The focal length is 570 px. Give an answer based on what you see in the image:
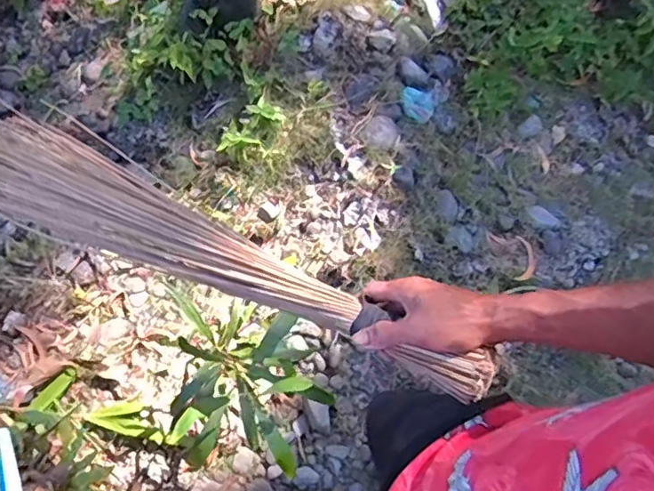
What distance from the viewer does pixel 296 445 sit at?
4.322ft

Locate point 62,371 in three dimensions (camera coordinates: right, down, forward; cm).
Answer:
(-62.5, 29.7, 131.5)

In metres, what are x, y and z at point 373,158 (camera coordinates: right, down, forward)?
(0.104, -0.194, 1.287)

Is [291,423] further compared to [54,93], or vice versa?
[54,93]

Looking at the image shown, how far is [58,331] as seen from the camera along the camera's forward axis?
53.34 inches

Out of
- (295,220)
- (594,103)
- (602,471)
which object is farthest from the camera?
(594,103)

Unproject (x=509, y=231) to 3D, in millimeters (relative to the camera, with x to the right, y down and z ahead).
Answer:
(424, -32, 1356)

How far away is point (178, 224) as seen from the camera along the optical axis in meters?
0.65

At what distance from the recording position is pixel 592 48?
1504mm

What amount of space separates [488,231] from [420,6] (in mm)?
621

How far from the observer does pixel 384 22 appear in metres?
1.44

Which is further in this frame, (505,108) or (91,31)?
(91,31)

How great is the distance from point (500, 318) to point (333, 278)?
79.8 cm

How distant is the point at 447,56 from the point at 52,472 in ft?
4.21

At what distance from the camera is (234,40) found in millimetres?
1352

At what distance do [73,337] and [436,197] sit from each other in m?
0.93

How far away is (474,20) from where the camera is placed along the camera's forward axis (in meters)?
1.50

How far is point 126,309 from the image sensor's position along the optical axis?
137.1 centimetres

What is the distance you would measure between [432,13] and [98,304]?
112.8 cm

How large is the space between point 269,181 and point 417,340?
84.2 cm

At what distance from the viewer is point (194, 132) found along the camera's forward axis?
4.624 feet

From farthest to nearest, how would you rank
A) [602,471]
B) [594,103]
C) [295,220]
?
[594,103], [295,220], [602,471]

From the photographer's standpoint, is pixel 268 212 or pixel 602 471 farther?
pixel 268 212
